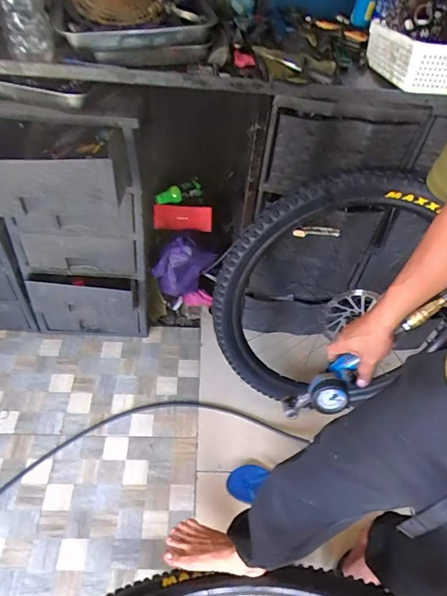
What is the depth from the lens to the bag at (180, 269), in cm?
135.2
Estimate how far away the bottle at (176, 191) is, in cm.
145.3
